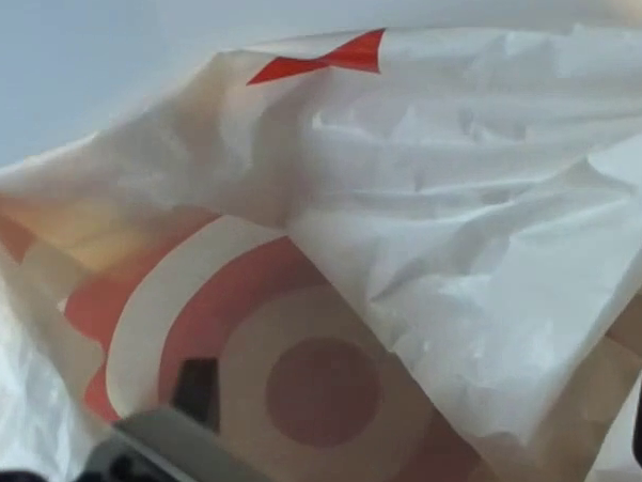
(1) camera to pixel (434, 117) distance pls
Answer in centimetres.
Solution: approximately 25.9 centimetres
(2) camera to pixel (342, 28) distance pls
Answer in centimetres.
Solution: approximately 29.6 centimetres
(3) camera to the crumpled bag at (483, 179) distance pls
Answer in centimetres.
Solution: approximately 25.3 centimetres
